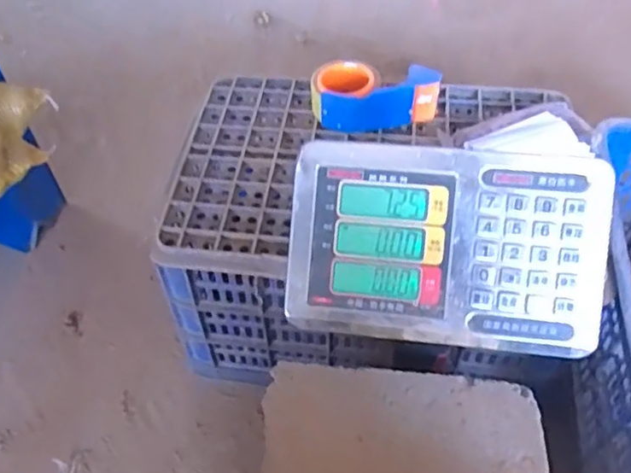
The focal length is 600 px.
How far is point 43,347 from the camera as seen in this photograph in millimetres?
927

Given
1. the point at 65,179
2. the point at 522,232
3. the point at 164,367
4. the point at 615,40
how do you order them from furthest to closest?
the point at 615,40
the point at 65,179
the point at 164,367
the point at 522,232

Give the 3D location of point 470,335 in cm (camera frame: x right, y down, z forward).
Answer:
(12.8, 8.2, 49.9)

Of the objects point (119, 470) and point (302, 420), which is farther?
point (119, 470)

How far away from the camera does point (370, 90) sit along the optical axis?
2.468ft

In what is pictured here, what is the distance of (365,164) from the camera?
50.2 cm

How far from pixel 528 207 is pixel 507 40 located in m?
1.039

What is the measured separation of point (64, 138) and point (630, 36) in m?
1.289

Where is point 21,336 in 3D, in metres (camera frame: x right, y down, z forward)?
(-0.473, 0.162, 0.939)

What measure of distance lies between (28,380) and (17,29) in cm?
97.3

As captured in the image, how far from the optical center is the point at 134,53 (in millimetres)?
1336

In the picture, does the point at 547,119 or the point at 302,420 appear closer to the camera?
the point at 302,420

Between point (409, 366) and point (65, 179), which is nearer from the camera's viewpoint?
point (409, 366)

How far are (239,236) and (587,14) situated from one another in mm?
1197

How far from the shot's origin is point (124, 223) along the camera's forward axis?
41.71 inches

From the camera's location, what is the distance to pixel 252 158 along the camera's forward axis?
0.767 m

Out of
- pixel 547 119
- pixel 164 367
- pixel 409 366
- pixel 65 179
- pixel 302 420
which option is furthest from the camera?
pixel 65 179

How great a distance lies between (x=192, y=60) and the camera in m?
1.315

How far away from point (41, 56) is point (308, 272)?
1.177 meters

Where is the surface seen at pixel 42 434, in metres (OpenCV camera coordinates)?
(-0.393, 0.284, 0.840)

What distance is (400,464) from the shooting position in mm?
546

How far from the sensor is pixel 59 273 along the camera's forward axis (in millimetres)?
1013

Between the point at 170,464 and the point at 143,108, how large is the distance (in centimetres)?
77.3
